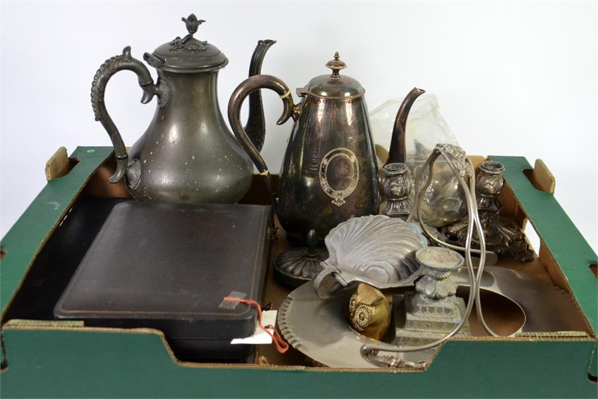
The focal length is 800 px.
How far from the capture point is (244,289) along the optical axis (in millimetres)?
848

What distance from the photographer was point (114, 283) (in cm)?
85

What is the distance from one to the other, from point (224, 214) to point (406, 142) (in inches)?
12.4

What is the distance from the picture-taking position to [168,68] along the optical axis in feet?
3.26

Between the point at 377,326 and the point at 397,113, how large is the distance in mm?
314

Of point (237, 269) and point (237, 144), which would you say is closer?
point (237, 269)

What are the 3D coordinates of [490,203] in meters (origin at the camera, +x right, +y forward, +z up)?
(0.26, 1.08, -0.01)

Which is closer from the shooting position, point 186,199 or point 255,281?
point 255,281

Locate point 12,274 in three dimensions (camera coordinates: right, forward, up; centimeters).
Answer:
(-31, 87, -8)

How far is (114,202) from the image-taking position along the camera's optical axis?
1135 mm

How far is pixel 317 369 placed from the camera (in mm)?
799

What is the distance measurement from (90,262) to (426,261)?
0.37 metres

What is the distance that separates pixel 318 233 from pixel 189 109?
0.76ft

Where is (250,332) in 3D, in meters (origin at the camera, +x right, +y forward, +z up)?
(-0.05, 0.81, -0.14)

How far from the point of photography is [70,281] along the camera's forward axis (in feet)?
2.82

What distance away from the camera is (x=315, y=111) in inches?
39.7

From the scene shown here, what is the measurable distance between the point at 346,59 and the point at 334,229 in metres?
0.43

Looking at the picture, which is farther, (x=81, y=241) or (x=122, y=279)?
(x=81, y=241)

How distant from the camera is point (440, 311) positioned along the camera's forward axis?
2.91ft

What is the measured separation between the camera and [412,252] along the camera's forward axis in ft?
2.96

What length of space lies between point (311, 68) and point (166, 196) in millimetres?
384
